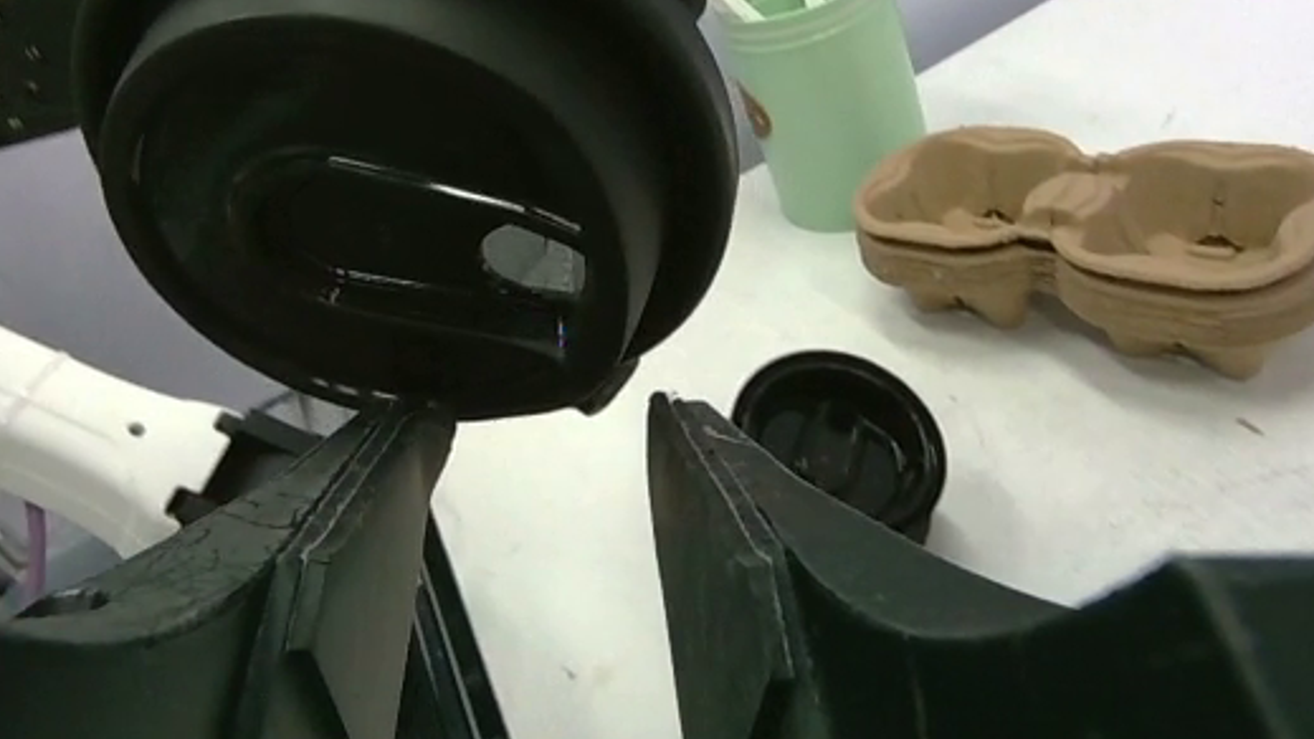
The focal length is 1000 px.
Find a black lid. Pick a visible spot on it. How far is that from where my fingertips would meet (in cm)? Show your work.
Where the fingertips would meet: at (527, 388), depth ≈ 14.9 cm
Black lid: at (403, 127), depth ≈ 11.2 cm
Ahead = object depth - fingertip depth = 11.2 - 14.9 = -3.7 cm
Right of the fingertips ≈ -1.3 cm
Down from the fingertips ≈ -3.4 cm
Total distance = √(ahead² + right² + down²) = √((-3.7)² + (-1.3)² + (-3.4)²) = 5.2 cm
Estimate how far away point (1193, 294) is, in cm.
40.7
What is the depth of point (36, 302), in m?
0.68
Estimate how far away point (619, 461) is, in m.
0.56
